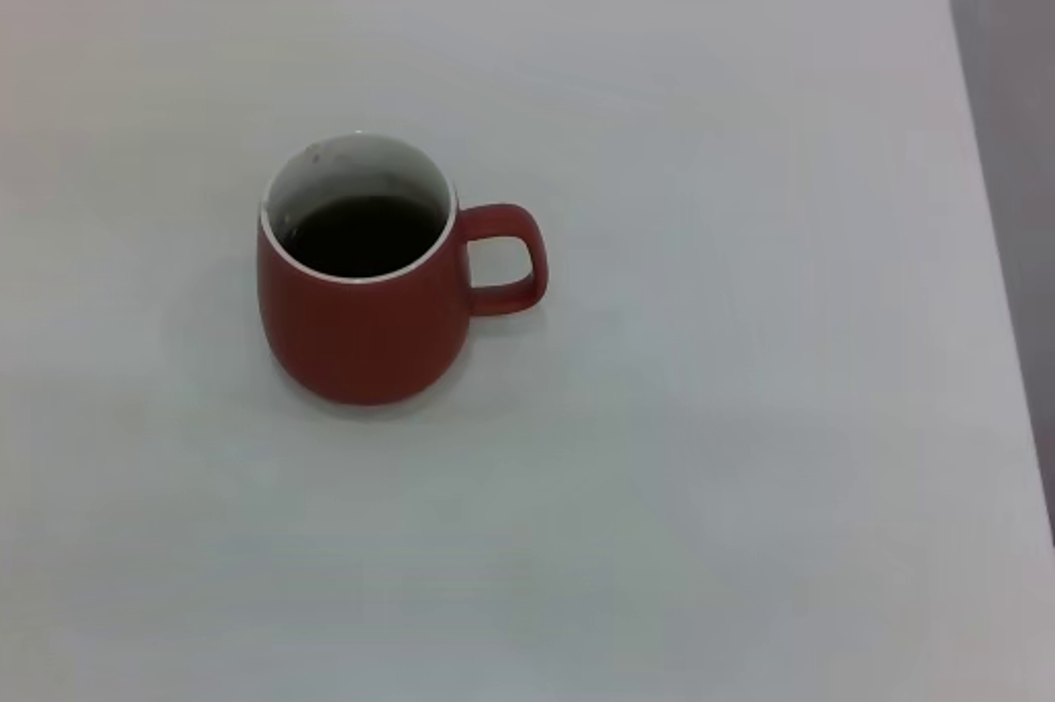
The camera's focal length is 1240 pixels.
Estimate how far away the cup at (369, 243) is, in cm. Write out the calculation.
Real size ≈ 11.1 cm
Edge pixels: (300, 154), (457, 356)
Apparent size = √((457 − 300)² + (356 − 154)²) = 256 px
Depth = focal length × real size ÷ apparent size = 1240 × 11.1 ÷ 256 = 53.8 cm
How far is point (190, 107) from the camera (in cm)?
66.1
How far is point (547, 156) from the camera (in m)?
0.647
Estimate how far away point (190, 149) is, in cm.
64.7
